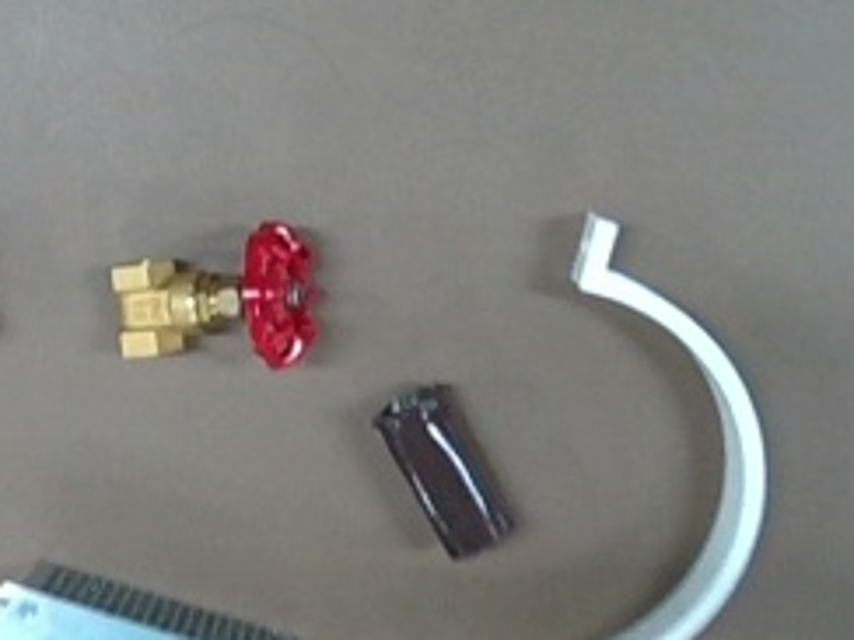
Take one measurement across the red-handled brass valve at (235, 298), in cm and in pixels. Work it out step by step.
Actual span: about 7.1 cm
Edges: (119, 309), (314, 291)
Span in the image = sqrt((314 - 119)^2 + (309 - 291)^2) = 196 px
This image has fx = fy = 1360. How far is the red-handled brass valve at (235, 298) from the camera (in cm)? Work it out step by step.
Distance = focal length * actual span / span in the image = 1360 * 7.1 / 196 = 49.3 cm
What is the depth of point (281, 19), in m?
0.486
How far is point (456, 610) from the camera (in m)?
0.537
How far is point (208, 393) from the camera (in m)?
0.523
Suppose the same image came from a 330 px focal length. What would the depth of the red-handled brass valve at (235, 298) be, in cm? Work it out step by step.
Distance = focal length * actual span / span in the image = 330 * 7.1 / 196 = 12.0 cm
